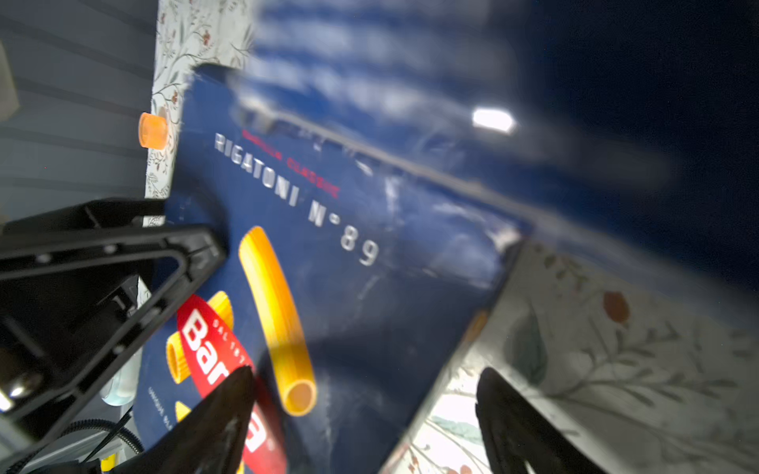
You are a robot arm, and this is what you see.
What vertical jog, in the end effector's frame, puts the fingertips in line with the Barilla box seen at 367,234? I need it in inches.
The up/down offset of the Barilla box seen at 367,234 from the tool axis, in the gripper's frame, is 2.1 in up.
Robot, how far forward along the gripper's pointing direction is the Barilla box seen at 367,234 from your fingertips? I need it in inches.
The gripper's remaining advance to be level with the Barilla box seen at 367,234 is 0.3 in.
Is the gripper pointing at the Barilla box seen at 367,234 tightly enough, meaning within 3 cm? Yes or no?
No
